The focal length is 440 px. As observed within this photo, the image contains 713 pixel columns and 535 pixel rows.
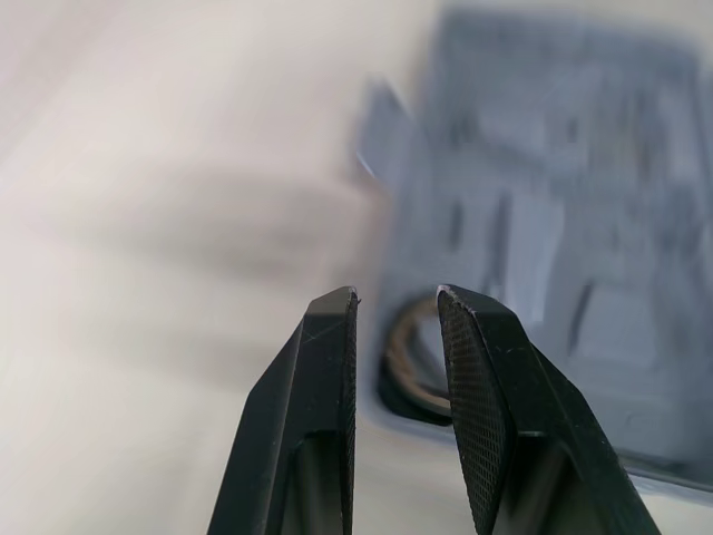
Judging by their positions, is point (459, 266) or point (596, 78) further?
point (596, 78)

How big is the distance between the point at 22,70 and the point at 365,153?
19.8 centimetres

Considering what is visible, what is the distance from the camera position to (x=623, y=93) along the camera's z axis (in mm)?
204

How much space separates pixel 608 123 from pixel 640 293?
84 mm

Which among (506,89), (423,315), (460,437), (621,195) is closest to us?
(460,437)

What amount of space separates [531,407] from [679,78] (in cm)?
21.4

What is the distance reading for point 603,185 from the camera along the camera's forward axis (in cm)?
18.2

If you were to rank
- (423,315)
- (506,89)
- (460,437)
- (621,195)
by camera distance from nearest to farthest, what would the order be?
(460,437) < (423,315) < (621,195) < (506,89)

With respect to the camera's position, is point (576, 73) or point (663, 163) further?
point (576, 73)

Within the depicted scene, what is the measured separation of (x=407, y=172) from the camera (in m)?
0.171

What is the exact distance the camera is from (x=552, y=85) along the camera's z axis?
0.210 metres

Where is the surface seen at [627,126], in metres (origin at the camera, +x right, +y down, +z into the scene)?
(0.121, -0.062, 0.194)

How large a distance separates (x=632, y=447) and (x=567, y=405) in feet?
0.334

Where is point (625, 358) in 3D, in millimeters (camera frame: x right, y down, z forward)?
(92, 32, 149)

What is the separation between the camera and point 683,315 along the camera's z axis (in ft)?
0.507

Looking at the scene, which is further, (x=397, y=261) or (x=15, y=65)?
(x=15, y=65)

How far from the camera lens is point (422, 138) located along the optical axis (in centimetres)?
18.4

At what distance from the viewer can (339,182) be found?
0.186m

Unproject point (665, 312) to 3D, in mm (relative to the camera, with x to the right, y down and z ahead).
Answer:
(111, 17, 156)

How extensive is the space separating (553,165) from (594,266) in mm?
47

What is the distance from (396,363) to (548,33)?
180 millimetres

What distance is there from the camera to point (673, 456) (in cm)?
13.3

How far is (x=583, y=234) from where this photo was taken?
172mm
